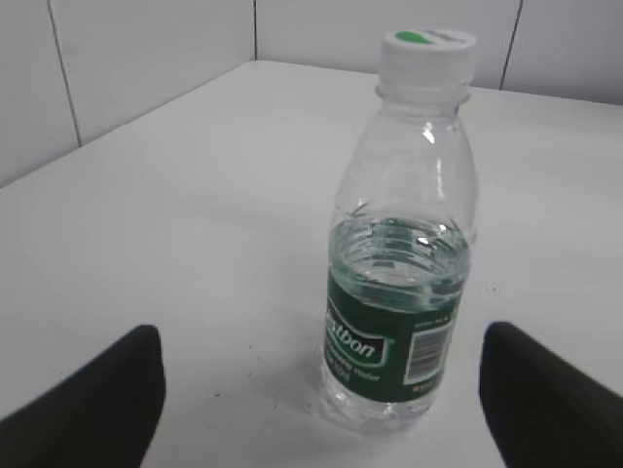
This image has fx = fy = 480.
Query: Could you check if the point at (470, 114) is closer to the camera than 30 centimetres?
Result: No
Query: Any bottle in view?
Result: Yes
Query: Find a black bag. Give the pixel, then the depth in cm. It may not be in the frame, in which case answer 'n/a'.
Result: n/a
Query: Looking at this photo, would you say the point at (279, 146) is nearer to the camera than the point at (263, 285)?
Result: No
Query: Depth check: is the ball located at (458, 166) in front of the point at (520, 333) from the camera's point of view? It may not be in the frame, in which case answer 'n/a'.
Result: n/a
